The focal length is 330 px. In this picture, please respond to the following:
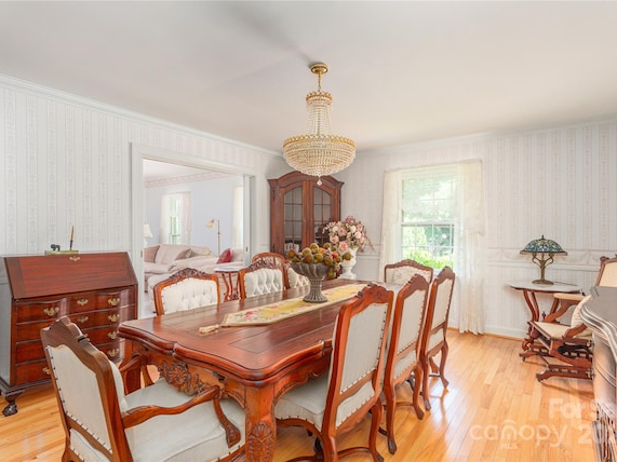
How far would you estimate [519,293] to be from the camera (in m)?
3.94

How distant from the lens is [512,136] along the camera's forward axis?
397 centimetres

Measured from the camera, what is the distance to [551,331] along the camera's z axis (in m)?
2.89

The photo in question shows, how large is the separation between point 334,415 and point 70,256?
244 centimetres

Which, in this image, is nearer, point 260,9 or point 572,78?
point 260,9

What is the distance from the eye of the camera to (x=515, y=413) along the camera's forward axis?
7.52 feet

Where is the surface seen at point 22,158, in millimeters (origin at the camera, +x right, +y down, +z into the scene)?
(-2317, -592, 2752)

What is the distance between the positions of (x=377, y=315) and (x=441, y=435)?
106 cm

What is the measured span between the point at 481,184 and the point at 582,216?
1.08 meters

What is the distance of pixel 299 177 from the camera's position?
4.91 meters

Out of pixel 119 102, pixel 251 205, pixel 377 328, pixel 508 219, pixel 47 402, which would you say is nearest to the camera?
pixel 377 328

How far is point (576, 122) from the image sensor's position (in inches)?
140

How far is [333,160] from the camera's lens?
8.78ft

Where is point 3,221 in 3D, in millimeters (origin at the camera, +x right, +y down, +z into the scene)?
(-2393, -73, 2674)

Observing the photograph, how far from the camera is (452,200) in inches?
174

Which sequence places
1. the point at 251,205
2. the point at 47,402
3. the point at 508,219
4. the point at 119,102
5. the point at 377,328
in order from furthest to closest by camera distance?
the point at 251,205
the point at 508,219
the point at 119,102
the point at 47,402
the point at 377,328

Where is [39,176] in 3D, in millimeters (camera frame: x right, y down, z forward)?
(-2251, -458, 2843)

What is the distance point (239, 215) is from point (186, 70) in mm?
4538

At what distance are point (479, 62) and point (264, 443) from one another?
8.65 feet

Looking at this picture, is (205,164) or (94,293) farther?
(205,164)

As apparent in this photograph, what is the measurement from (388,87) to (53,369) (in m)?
2.78

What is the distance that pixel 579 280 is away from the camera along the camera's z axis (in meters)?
3.61

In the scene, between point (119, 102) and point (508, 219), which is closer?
point (119, 102)
